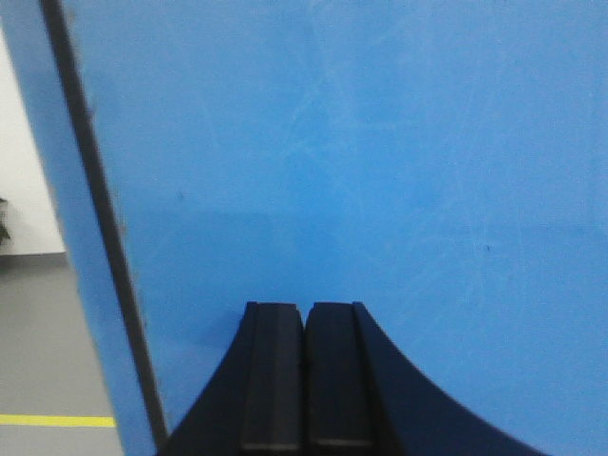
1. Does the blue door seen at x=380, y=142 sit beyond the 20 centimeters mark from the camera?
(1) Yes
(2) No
(2) No
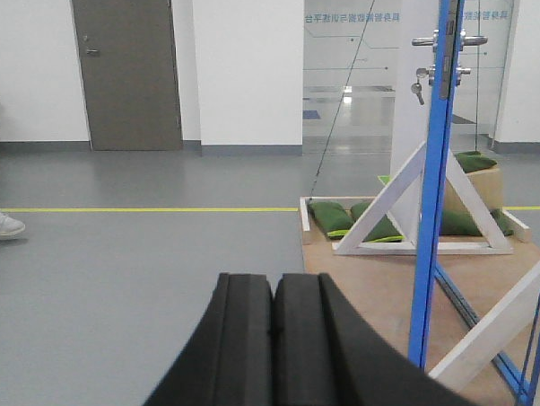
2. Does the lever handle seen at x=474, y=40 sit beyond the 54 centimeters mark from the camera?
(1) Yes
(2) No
(1) Yes
